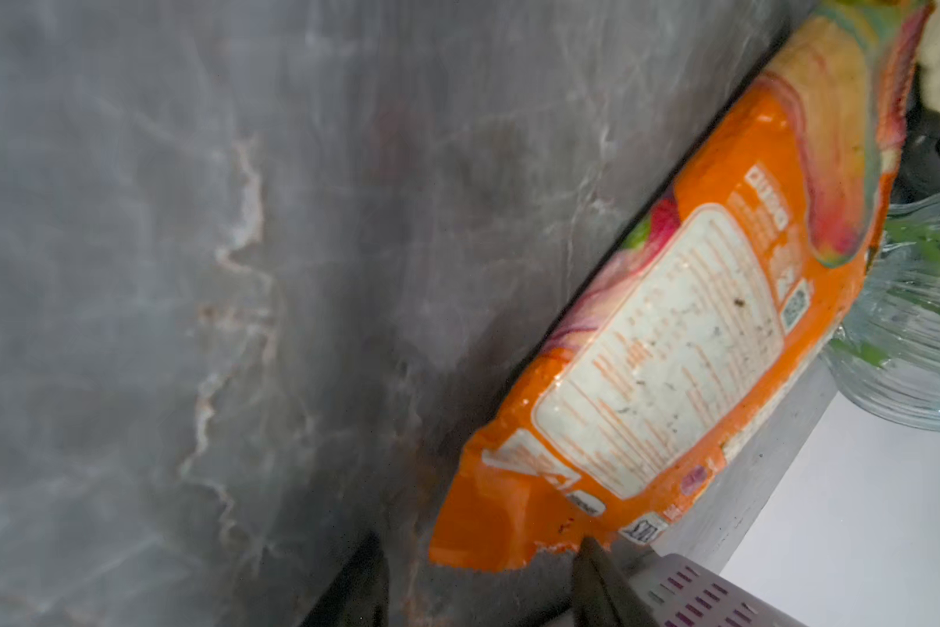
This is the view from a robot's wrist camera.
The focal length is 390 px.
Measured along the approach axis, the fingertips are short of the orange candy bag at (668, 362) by 1.7 cm.
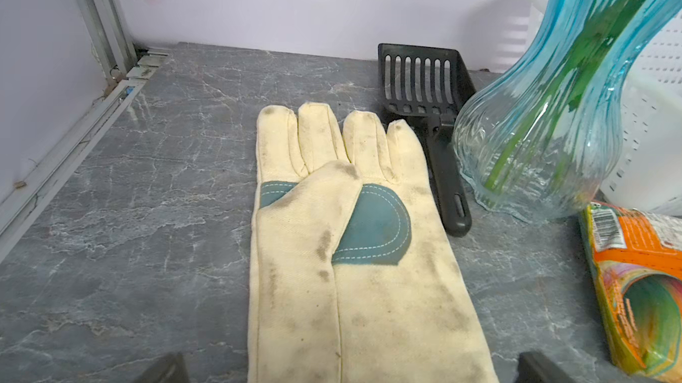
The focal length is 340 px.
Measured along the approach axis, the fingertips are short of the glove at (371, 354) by 5.9 cm.
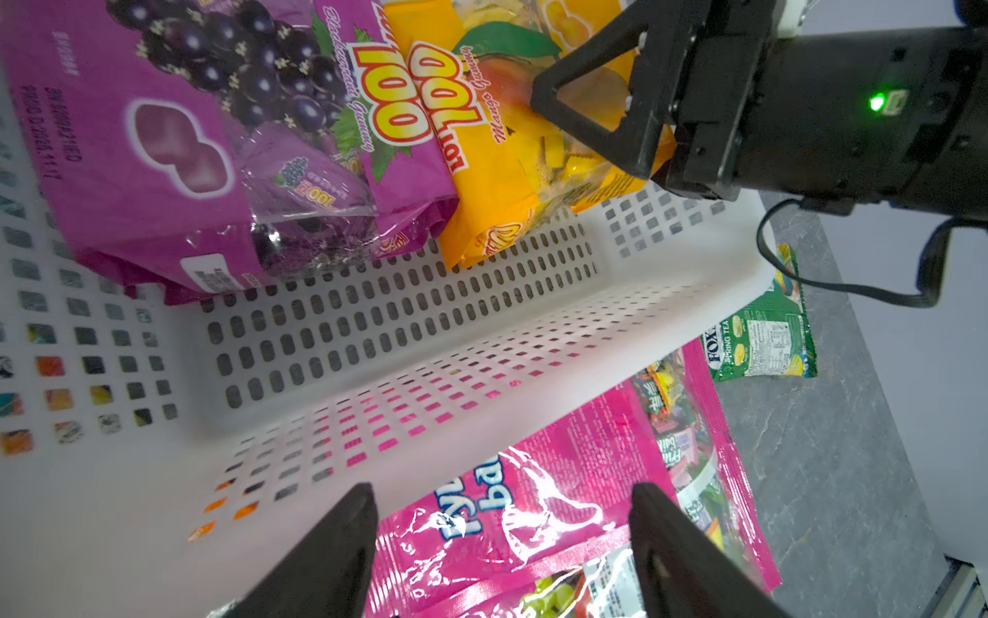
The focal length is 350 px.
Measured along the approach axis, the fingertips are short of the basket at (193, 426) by 5.5 cm.
